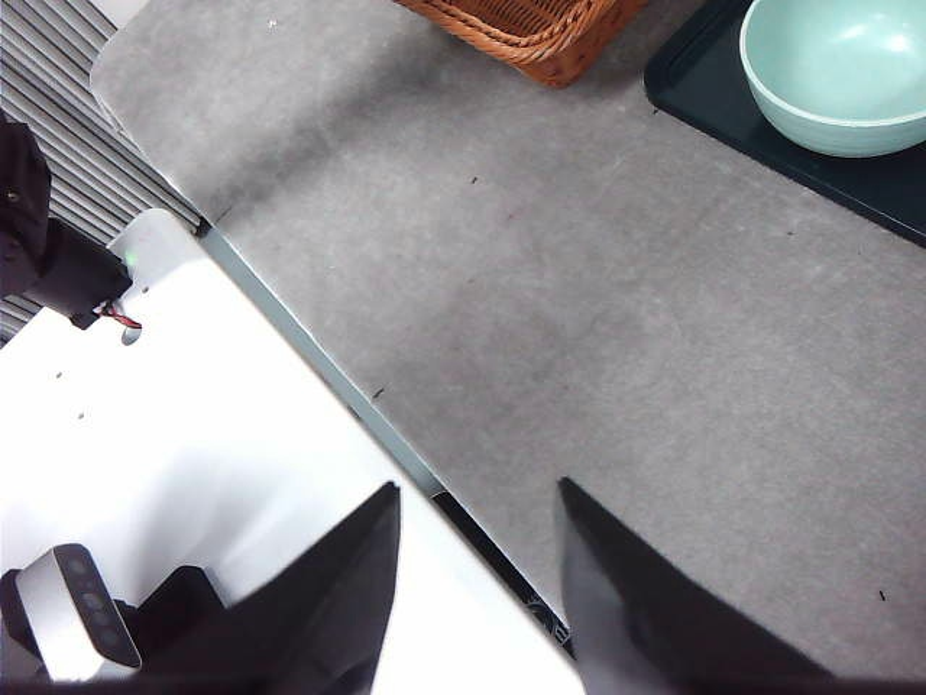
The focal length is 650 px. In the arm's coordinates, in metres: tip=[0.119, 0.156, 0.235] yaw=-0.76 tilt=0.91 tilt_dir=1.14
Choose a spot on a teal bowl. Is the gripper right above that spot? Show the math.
Teal bowl: pixel (834, 68)
Spot straight below the gripper: (652, 611)
Offset right in the picture ≈ 0.134 m
Offset up in the picture ≈ 0.279 m
Picture right, in the arm's axes = (cos(yaw), sin(yaw)) = (cos(-0.76), sin(-0.76)) = (0.725, -0.689)
Picture up, in the arm's axes = (-sin(yaw), cos(yaw)) = (0.689, 0.725)
Move = offset right × picture right + offset up × picture up = 0.134 × (0.725, -0.689) + 0.279 × (0.689, 0.725) = (0.289, 0.110) m
Goal = tip + move = (0.119, 0.156) + (0.289, 0.110) = (0.408, 0.266) m
Length of the move = √(0.289² + 0.110²) = 0.309 m
Lined up (within 0.02 m)? 0.309 ≥ 0.02, so no
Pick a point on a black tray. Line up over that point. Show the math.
Black tray: pixel (696, 78)
Spot straight below the gripper: (652, 611)
Offset right in the picture ≈ 0.063 m
Offset up in the picture ≈ 0.303 m
Picture right, in the arm's axes = (cos(yaw), sin(yaw)) = (cos(-0.76), sin(-0.76)) = (0.725, -0.689)
Picture up, in the arm's axes = (-sin(yaw), cos(yaw)) = (0.689, 0.725)
Move = offset right × picture right + offset up × picture up = 0.063 × (0.725, -0.689) + 0.303 × (0.689, 0.725) = (0.254, 0.176) m
Goal = tip + move = (0.119, 0.156) + (0.254, 0.176) = (0.373, 0.332) m
Length of the move = √(0.254² + 0.176²) = 0.309 m
Lined up to begin with (within 0.02 m)? 0.309 ≥ 0.02, so no
